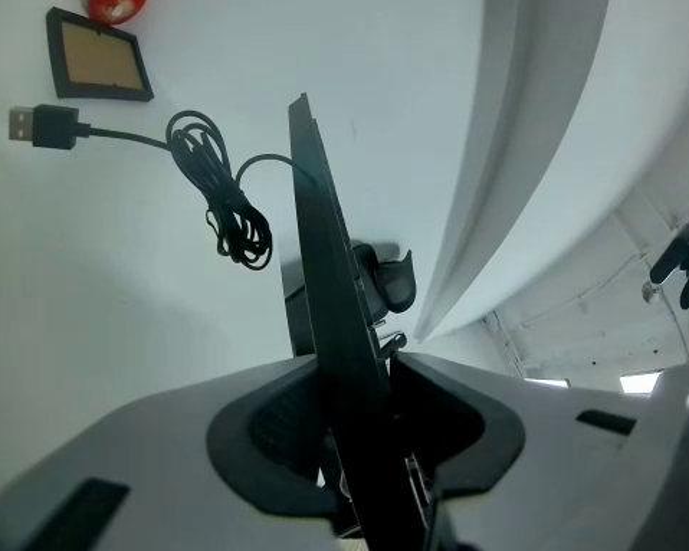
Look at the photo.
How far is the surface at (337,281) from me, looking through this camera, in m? 0.107
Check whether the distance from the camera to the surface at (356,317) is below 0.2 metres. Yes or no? yes
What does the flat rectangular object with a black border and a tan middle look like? It looks like a small black frame.
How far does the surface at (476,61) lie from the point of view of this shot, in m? 0.241
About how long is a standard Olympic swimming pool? A standard Olympic swimming pool is 50 metres long.
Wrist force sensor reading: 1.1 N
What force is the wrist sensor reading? 1.1 N
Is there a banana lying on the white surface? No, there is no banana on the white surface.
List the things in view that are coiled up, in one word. Cable
